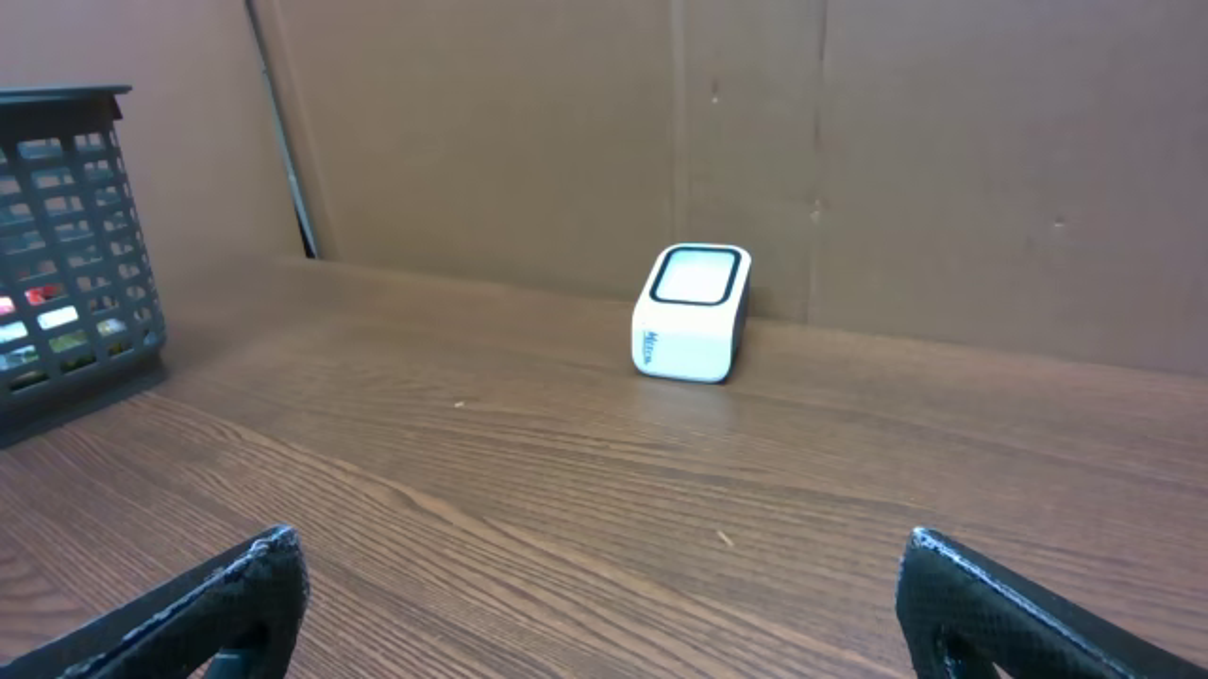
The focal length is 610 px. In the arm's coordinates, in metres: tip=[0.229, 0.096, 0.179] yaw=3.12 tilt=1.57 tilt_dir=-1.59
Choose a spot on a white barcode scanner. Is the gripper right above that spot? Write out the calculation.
White barcode scanner: at (689, 314)
Where the gripper would land: below the picture
Gap right in the picture ≈ 0.066 m
Gap up in the picture ≈ 0.412 m
Picture right, in the arm's axes = (cos(yaw), sin(yaw)) = (cos(3.12), sin(3.12)) = (-1.000, 0.022)
Picture up, in the arm's axes = (-sin(yaw), cos(yaw)) = (-0.022, -1.000)
Move = gap right * picture right + gap up * picture up = 0.066 * (-1.000, 0.022) + 0.412 * (-0.022, -1.000) = (-0.075, -0.411) m
New position = tip + move = (0.229, 0.096) + (-0.075, -0.411) = (0.154, -0.315) m
Length of the move = sqrt((-0.075)^2 + (-0.411)^2) = 0.418 m
Lined up (within 0.02 m)? 0.418 >= 0.02, so no
